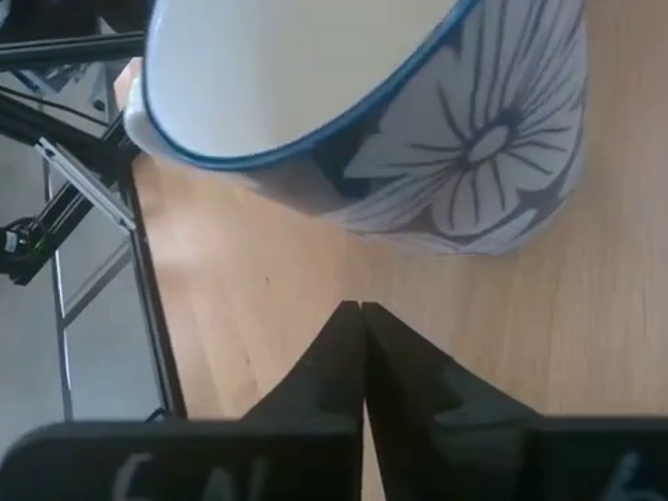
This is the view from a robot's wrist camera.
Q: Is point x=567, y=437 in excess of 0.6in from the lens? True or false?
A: True
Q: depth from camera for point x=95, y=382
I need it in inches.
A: Close to 81.6in.
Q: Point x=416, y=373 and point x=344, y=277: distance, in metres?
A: It comes to 0.291m.
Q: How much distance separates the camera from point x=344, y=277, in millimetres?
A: 361mm from the camera.
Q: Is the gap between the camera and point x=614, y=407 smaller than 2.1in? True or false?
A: False
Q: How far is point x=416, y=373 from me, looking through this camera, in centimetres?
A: Approximately 7.1cm.
